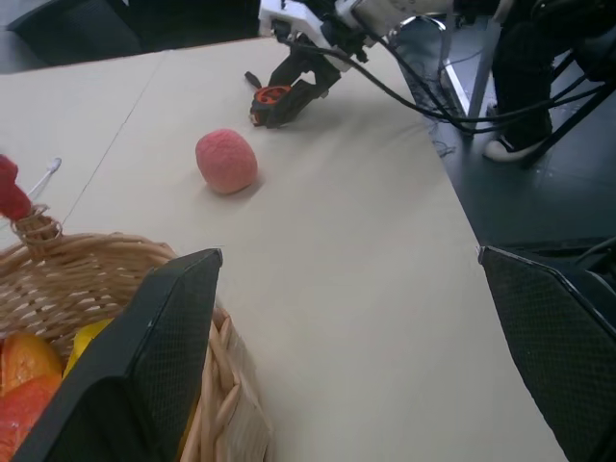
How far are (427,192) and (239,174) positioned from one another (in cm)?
18.0

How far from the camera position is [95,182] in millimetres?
443

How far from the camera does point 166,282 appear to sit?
73 mm

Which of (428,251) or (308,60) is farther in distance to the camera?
(308,60)

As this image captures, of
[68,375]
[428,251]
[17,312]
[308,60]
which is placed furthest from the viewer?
[308,60]

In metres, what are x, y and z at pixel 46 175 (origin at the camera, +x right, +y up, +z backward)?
(-0.325, 0.071, -0.467)

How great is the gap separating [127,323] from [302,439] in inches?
7.42

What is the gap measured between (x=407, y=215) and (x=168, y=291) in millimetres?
290

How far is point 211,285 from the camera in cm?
9.4

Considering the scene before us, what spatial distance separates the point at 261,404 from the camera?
0.235 m

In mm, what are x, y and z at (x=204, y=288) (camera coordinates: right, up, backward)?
(-24, -13, -88)

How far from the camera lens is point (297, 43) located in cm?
39.0

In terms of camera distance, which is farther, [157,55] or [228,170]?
[157,55]

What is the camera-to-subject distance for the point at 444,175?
1.201 feet

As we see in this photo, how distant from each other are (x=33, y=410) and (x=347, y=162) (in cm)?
32.0

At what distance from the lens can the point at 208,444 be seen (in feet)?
0.430

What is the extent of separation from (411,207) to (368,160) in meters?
0.080

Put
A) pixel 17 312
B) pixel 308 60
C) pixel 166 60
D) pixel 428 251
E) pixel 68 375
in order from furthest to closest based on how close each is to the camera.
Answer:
pixel 166 60
pixel 308 60
pixel 428 251
pixel 17 312
pixel 68 375

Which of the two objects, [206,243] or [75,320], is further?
[206,243]

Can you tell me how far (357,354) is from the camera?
0.825 feet

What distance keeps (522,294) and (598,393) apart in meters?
0.025

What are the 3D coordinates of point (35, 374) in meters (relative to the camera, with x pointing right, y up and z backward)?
(-0.160, -0.084, -0.219)

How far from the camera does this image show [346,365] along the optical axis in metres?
0.247
